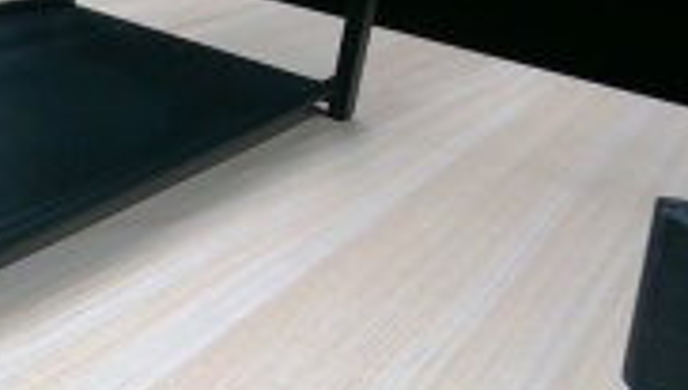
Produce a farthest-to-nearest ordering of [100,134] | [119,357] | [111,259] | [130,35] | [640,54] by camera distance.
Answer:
[640,54] → [130,35] → [100,134] → [111,259] → [119,357]

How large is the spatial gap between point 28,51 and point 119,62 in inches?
1.90

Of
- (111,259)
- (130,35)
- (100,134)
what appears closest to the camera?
(111,259)

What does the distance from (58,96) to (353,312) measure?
0.18 m

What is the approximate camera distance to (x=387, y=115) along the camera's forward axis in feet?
1.41

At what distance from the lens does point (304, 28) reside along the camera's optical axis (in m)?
0.56

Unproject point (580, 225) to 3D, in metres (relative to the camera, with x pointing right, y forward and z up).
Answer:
(0.090, 0.352, -0.012)

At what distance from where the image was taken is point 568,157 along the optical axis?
416 mm

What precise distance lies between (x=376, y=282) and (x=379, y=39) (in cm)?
29.9

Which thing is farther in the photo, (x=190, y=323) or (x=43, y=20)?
(x=43, y=20)

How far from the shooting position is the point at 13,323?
0.744ft

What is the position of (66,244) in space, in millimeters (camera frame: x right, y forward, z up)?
(-95, 271, -17)

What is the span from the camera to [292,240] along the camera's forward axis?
0.986 ft

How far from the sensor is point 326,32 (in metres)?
0.56

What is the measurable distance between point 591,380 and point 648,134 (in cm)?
23.7

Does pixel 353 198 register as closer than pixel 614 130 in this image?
Yes

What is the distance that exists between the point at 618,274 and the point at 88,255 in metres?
0.19

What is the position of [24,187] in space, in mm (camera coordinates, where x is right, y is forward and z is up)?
(-115, 282, 2)

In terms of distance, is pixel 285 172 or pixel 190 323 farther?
pixel 285 172

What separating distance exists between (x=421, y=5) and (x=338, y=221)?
3.068 feet

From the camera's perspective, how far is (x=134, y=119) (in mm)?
351

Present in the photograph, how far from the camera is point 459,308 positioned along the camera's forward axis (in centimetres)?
27.9

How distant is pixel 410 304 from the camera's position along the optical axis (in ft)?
0.90
